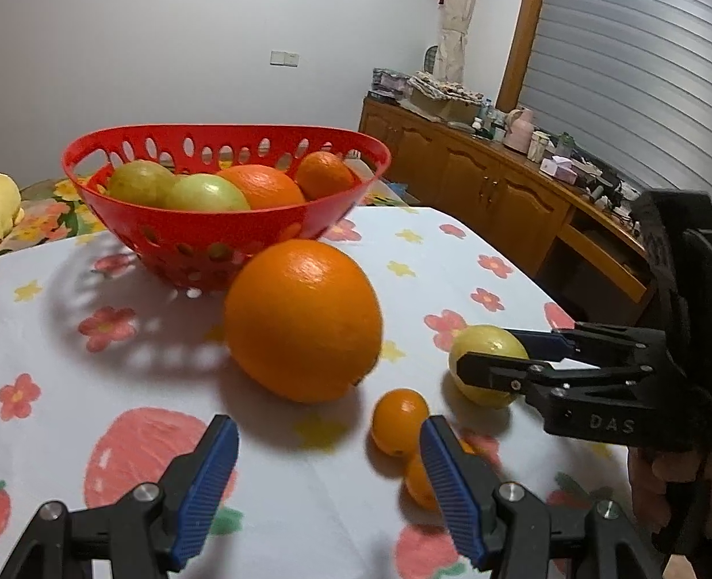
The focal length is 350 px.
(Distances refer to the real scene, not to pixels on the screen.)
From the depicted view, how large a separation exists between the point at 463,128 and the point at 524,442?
180.7cm

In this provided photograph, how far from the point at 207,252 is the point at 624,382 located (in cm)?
22.7

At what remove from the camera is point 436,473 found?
94 mm

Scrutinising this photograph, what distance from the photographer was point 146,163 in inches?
7.87

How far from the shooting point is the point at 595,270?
4.605ft

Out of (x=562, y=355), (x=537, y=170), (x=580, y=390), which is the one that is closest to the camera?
(x=580, y=390)

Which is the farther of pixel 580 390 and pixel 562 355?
pixel 562 355

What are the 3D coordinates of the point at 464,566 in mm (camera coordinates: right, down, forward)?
(57, 131, 127)

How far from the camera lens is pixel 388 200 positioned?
124.7cm

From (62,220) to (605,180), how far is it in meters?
1.932

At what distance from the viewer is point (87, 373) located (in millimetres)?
163

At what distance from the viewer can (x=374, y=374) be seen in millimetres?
217

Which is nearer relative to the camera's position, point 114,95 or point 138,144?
point 138,144

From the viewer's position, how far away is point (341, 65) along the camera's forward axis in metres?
1.935

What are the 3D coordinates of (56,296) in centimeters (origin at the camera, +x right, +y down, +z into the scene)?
(-23.1, -0.2, 20.2)

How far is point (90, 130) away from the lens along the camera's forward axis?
1.392m

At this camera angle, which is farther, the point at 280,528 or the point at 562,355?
the point at 562,355

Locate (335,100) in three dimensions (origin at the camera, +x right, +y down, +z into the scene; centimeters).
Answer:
(-11.6, -124.4, 208.1)

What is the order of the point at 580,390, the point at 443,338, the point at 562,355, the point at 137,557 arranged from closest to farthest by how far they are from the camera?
the point at 137,557 → the point at 580,390 → the point at 562,355 → the point at 443,338

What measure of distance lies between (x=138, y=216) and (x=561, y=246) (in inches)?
59.63

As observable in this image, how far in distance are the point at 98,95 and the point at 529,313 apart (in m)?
2.114

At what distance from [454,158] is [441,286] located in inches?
60.12

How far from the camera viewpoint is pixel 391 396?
0.173 meters
